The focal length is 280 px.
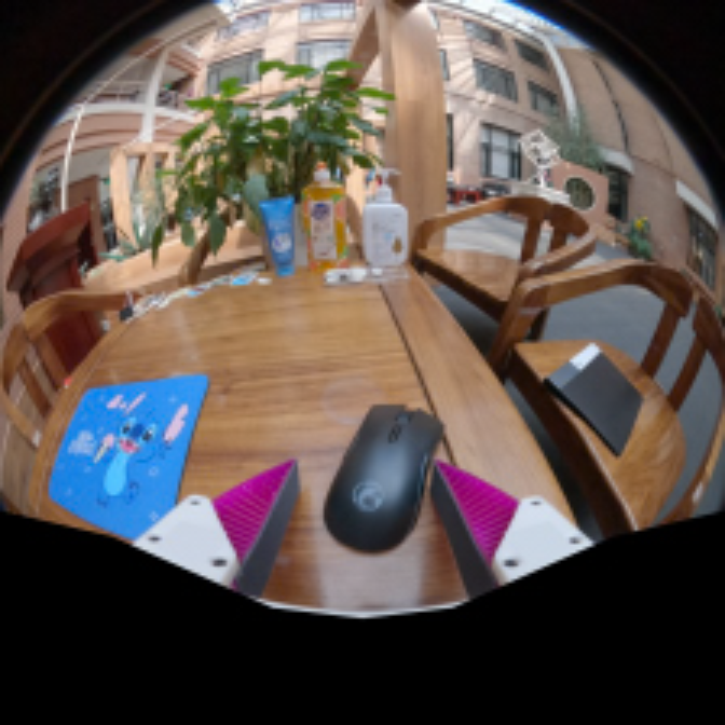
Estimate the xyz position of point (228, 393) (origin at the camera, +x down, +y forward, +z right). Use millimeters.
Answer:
(34, 278, -144)

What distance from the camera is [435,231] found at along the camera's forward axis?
1.172m

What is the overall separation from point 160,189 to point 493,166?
784.8 centimetres

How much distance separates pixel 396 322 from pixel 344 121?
2.837ft

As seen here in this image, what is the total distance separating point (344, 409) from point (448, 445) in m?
0.099

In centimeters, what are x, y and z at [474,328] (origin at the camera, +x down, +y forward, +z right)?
(-18.6, 150.0, 62.4)

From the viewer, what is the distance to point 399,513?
0.155 meters

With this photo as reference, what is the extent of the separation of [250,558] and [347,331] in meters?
0.309

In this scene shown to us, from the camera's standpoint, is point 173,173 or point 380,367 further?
point 173,173

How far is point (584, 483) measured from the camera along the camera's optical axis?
36.6 cm

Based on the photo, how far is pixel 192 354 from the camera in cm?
33.8

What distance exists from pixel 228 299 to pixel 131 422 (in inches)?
11.95

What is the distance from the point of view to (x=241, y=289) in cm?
50.6

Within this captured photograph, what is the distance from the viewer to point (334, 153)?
772mm

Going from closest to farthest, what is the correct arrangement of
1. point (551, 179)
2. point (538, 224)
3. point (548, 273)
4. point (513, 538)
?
point (513, 538) → point (548, 273) → point (538, 224) → point (551, 179)

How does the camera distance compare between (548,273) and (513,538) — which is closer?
(513,538)

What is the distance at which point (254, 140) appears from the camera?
2.248ft

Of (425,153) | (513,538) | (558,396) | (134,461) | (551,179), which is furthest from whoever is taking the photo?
(551,179)

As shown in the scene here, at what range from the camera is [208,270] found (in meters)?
1.457

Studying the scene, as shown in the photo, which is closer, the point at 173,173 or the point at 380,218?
the point at 380,218

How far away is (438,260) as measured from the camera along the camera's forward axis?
109.2 cm

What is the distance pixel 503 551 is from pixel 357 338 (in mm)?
303

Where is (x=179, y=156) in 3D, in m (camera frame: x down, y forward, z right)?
(-4.734, 4.035, -4.240)
